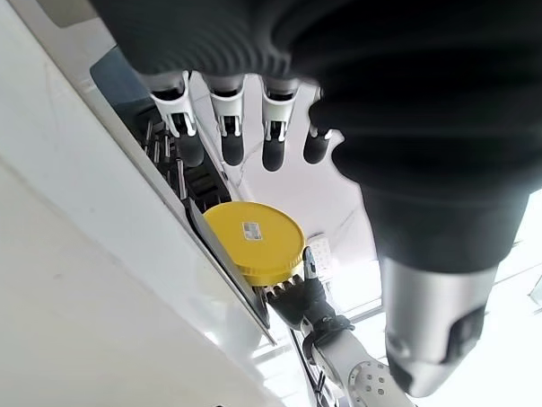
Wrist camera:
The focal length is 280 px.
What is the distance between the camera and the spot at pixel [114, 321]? It's about 170 mm away.
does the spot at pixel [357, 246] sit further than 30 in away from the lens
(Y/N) Y
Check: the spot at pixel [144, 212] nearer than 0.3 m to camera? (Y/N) Y
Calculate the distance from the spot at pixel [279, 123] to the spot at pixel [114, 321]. Looks like 155 mm.
